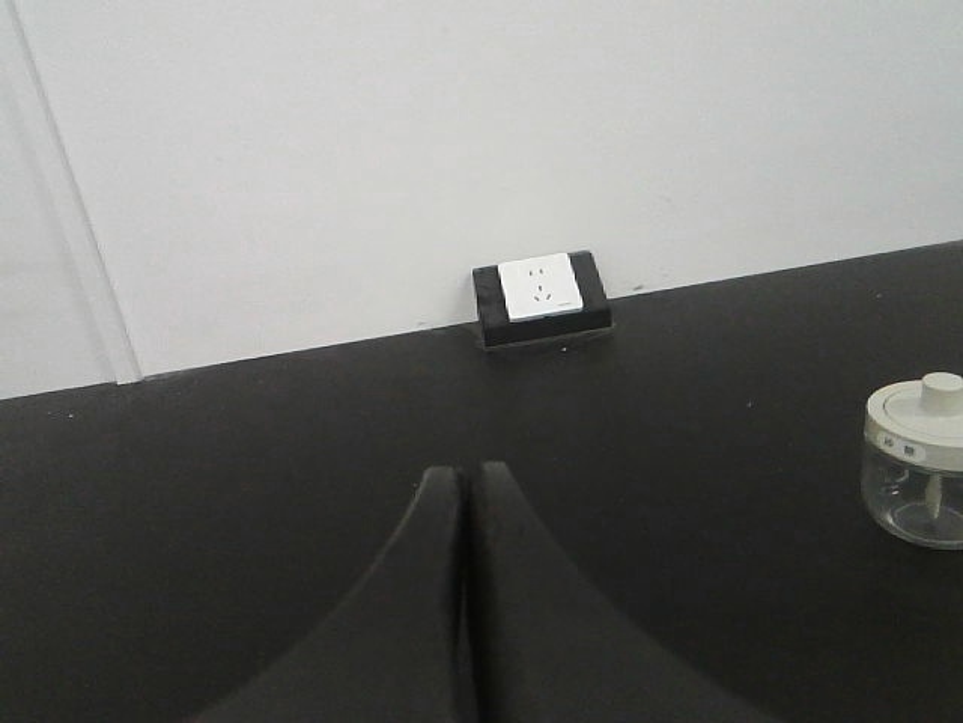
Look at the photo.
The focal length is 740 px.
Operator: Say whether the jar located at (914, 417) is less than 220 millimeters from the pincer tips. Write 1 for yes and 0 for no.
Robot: 0
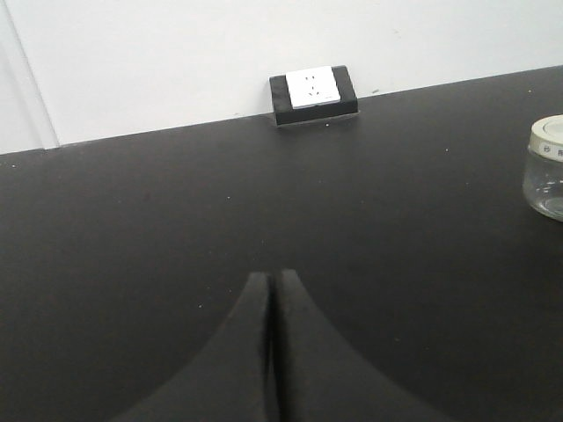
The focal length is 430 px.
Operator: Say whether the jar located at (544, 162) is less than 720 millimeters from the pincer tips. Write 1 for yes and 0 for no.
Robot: 1
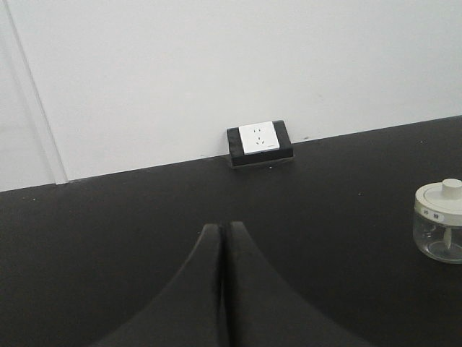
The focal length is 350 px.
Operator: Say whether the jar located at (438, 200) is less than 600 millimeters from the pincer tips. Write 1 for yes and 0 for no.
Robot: 1
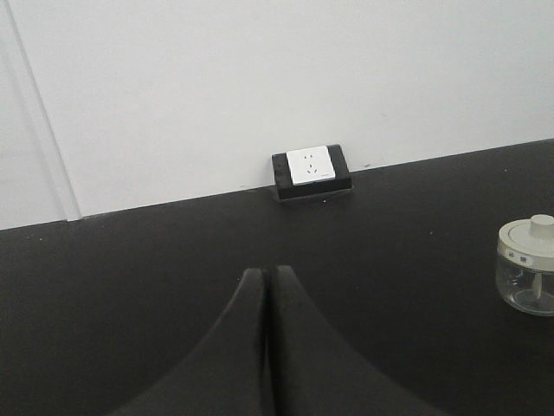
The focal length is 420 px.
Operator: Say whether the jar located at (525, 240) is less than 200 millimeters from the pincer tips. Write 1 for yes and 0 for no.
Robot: 0
